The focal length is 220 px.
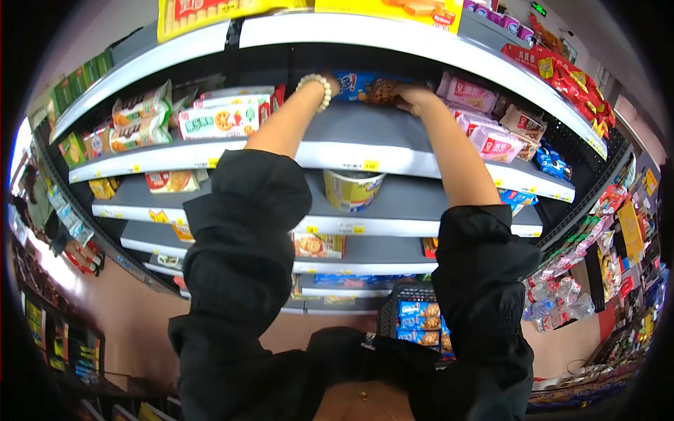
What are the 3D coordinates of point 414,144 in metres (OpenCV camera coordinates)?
(0.125, -0.121, 0.351)

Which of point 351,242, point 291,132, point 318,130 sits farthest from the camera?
point 351,242

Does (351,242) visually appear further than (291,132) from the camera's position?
Yes

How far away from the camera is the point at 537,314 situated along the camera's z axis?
1.25 meters

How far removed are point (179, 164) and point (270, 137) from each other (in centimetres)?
25.1

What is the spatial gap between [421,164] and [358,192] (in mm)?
142

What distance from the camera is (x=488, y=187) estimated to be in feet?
0.74

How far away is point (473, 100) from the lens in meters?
0.37

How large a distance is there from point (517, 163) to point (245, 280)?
1.875ft

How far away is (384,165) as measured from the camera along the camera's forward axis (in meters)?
0.35

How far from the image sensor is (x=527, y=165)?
0.39 meters

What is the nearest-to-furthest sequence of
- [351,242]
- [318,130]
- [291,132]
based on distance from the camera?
[291,132] < [318,130] < [351,242]

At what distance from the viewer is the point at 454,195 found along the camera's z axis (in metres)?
0.26

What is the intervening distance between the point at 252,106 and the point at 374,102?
27.4 cm

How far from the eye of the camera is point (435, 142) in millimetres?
294

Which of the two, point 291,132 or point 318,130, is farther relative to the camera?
point 318,130

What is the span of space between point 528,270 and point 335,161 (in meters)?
0.31

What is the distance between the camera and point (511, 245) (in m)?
0.16

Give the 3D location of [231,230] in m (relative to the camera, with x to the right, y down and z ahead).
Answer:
(-0.094, 0.014, 0.167)

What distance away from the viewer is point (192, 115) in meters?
0.29

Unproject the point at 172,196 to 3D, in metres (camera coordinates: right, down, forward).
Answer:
(-0.506, -0.051, 0.501)

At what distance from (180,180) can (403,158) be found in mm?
567
